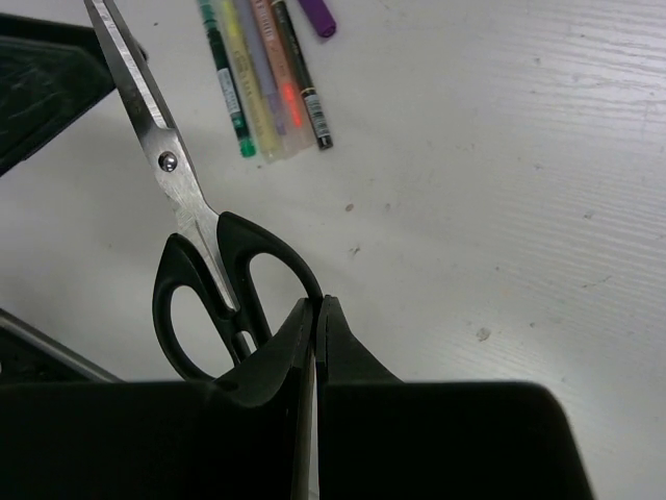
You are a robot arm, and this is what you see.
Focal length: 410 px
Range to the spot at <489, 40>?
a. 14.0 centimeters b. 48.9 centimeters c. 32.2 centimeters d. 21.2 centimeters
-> d
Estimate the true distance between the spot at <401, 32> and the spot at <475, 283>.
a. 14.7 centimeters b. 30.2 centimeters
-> a
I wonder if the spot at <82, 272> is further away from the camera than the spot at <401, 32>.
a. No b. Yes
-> b
